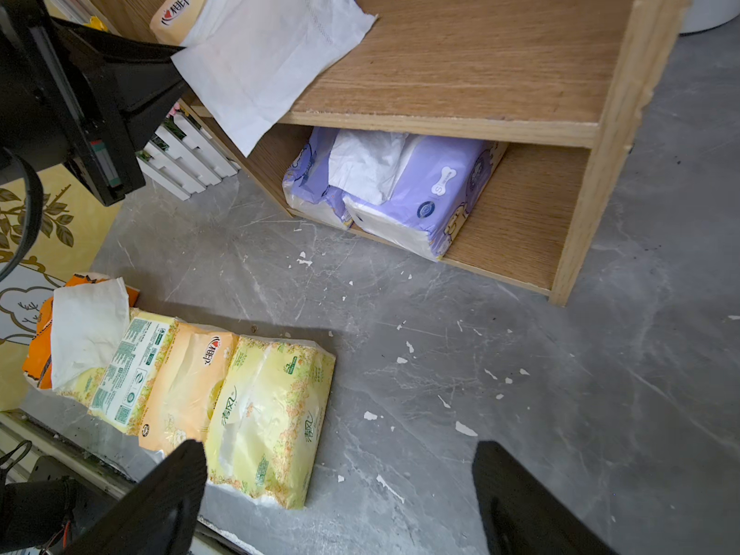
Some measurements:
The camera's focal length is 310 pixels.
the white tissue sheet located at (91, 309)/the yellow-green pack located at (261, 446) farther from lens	white tissue sheet
